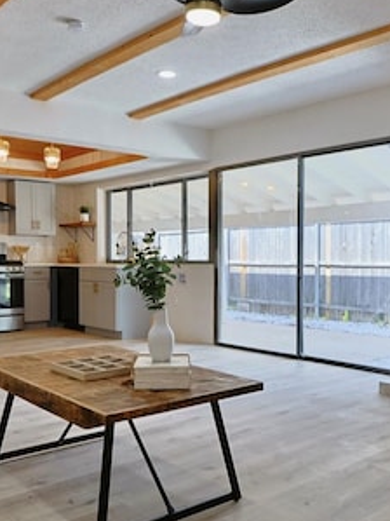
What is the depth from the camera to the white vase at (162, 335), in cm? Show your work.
Edge pixels: (160, 307), (160, 362)
Actual span across the line of sight ≈ 24.3 cm
Apparent span = 362 - 307 = 55 px
Focal length ≈ 550 px
Depth = focal length * actual span / apparent span = 550 * 24.3 / 55 = 243.0 cm
